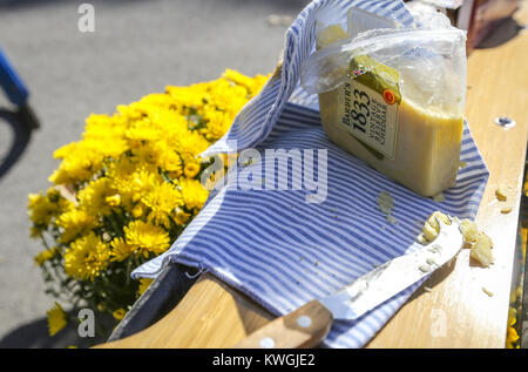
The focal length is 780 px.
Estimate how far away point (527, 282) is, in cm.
59.0
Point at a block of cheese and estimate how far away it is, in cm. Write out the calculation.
Position in the image: (393, 126)
Opposite edges: (317, 46), (455, 174)
Span in the image = √((455 - 317)² + (174 - 46)²) = 188 px
Real span ≈ 12.4 cm
Distance = focal length × real span / span in the image = 780 × 12.4 / 188 = 51.4 cm
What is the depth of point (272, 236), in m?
0.50
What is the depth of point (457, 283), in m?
0.48
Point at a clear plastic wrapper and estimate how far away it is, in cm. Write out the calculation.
Position in the image: (394, 95)
Opposite edges: (326, 20), (453, 182)
Span in the image = √((453 - 326)² + (182 - 20)²) = 206 px
Real span ≈ 13.3 cm
Distance = focal length × real span / span in the image = 780 × 13.3 / 206 = 50.4 cm
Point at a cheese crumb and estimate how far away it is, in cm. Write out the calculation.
Position in the image: (482, 250)
Opposite edges: (481, 232), (485, 266)
Span in the image = √((485 - 481)² + (266 - 232)²) = 34 px
Real span ≈ 2.1 cm
Distance = focal length × real span / span in the image = 780 × 2.1 / 34 = 48.2 cm
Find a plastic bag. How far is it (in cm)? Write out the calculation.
Position in the image: (405, 55)
Opposite edges: (306, 60), (466, 67)
Span in the image = √((466 - 306)² + (67 - 60)²) = 160 px
Real span ≈ 10.0 cm
Distance = focal length × real span / span in the image = 780 × 10.0 / 160 = 48.8 cm
